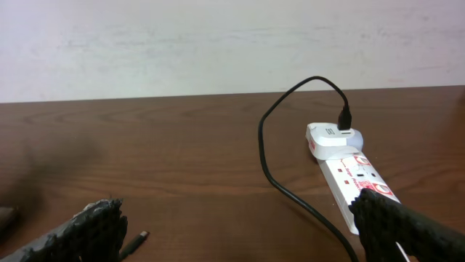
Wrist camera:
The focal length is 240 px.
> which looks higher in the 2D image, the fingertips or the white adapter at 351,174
The white adapter at 351,174.
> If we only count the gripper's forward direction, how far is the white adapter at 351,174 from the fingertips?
17.4 cm.
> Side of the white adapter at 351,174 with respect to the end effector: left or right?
Right.
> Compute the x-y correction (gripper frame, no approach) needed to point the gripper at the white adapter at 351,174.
Right: 15.1 cm and down: 10.2 cm.
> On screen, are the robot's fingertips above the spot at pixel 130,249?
Yes.
